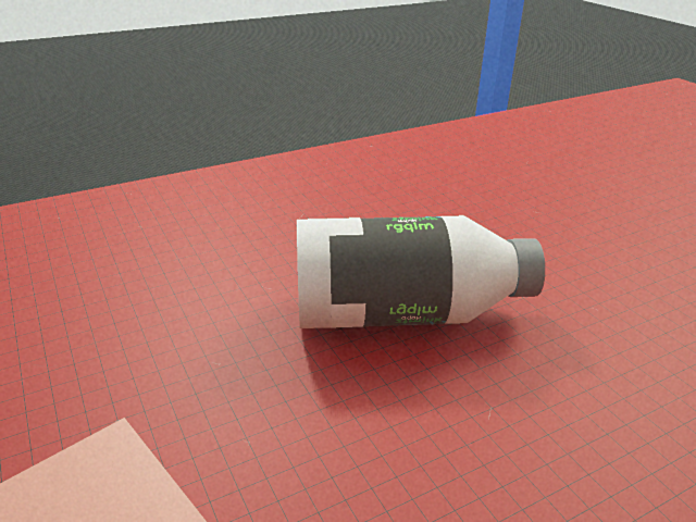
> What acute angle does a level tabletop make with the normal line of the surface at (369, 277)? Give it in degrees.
29 deg
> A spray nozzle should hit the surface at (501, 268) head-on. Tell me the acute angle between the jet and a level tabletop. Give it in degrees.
29 deg
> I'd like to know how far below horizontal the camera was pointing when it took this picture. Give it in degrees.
33 deg
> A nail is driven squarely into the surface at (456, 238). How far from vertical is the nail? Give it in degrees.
23 deg
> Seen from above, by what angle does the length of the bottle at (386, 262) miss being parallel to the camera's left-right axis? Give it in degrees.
4 deg
